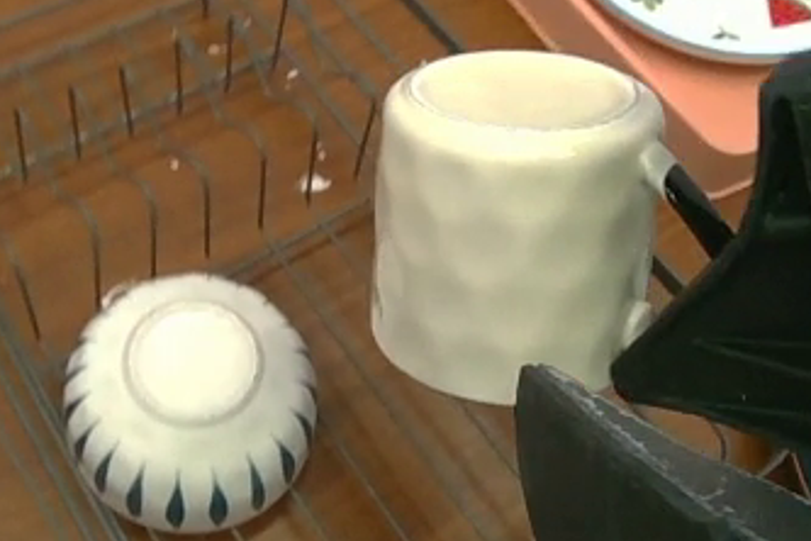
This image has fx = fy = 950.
> Would the mug at pixel column 517, row 222 remain out of reach after the fingertips travel 200 millimetres straight toward it?
A: Yes
B: No
B
> Is the gripper currently left of the bowl at pixel column 193, row 403?
A: Yes
B: No
B
> Down or up in the picture: which way must the bowl at pixel column 193, row 403 go to end up at the mug at pixel column 517, row 222?
A: down
B: up
B
> Would a 200 millimetres advance of the gripper push its fingertips past the spot where they're even with the bowl at pixel column 193, row 403?
A: No
B: Yes
B
